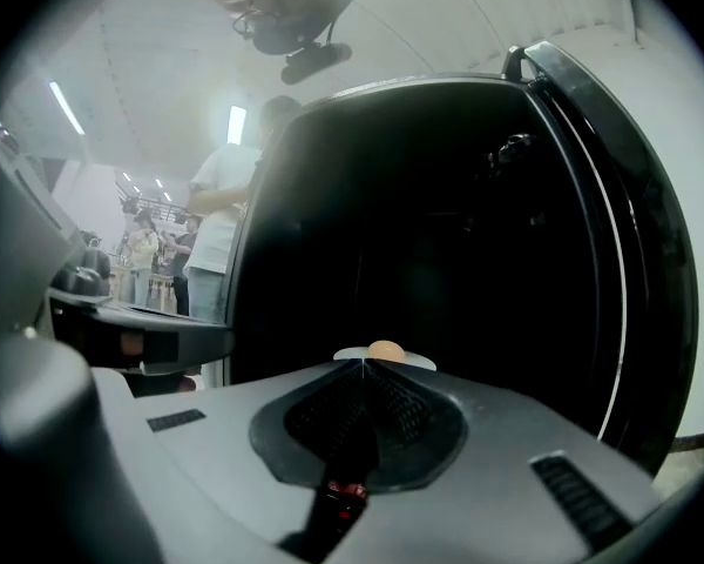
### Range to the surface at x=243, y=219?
~18.0 centimetres

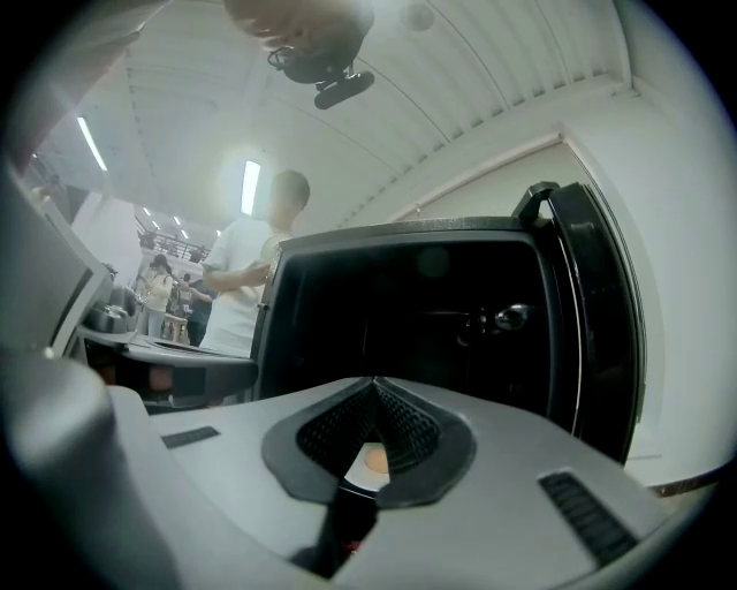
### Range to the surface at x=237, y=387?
~10.1 centimetres

